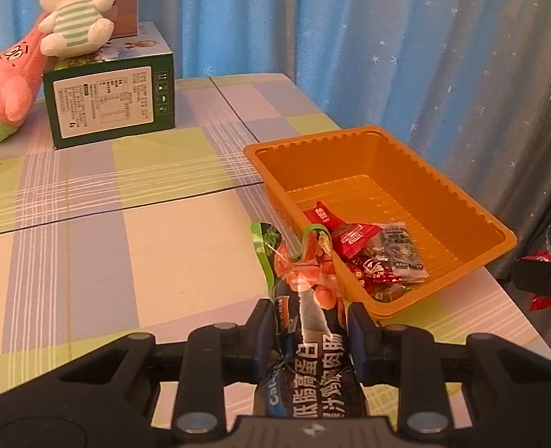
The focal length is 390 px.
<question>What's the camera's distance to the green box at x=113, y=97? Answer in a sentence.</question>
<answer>The distance between the lens and the green box at x=113, y=97 is 544 millimeters.</answer>
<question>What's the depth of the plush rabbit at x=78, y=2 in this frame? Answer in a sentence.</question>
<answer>The range from the camera to the plush rabbit at x=78, y=2 is 465 millimeters.</answer>
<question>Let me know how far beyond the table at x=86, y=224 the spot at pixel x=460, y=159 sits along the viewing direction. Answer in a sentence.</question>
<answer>Behind the table at x=86, y=224, at a greater camera distance, sits the spot at pixel x=460, y=159, by 708 millimeters.</answer>
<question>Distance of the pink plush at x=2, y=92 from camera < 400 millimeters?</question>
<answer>no</answer>
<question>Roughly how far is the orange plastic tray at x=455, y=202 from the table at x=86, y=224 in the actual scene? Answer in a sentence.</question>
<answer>A straight line from the orange plastic tray at x=455, y=202 to the table at x=86, y=224 would be 447 millimeters long.</answer>
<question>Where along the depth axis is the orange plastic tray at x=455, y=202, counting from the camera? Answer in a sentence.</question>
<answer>From the viewpoint of this photo, the orange plastic tray at x=455, y=202 is 442 millimeters away.</answer>
